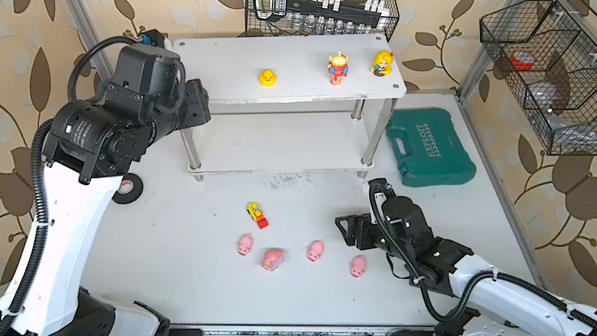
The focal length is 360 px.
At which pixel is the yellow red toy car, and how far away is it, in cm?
(255, 210), 93.0 cm
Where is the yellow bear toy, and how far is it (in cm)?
(380, 66), 76.0 cm
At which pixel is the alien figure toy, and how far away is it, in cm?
(338, 69), 71.7 cm
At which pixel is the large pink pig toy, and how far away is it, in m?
(271, 259), 0.824 m
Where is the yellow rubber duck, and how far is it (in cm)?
(267, 78), 73.9 cm
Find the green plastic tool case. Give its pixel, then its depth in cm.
(426, 147), 101.1 cm
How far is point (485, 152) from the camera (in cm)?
112.2
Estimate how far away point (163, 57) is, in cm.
41.0
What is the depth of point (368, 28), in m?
0.871
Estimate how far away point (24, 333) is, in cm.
37.0
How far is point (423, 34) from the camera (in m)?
1.084
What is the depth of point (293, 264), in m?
0.873
